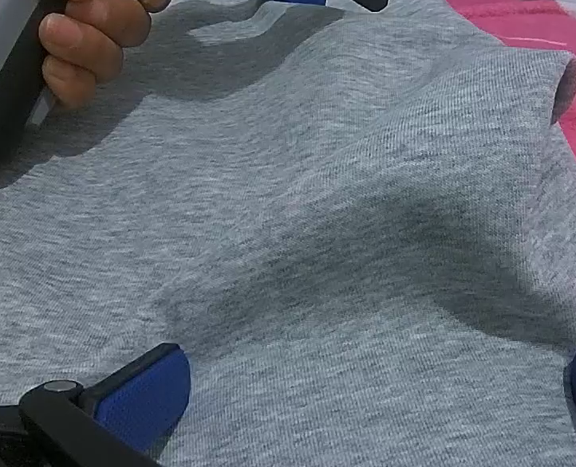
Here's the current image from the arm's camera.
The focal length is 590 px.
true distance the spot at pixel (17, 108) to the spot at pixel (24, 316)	0.075 m
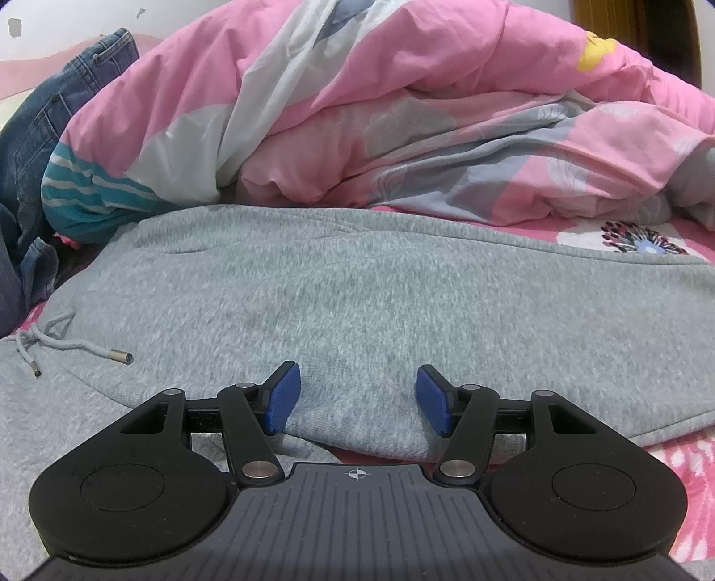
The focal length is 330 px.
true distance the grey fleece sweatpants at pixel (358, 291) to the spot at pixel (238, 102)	0.200 m
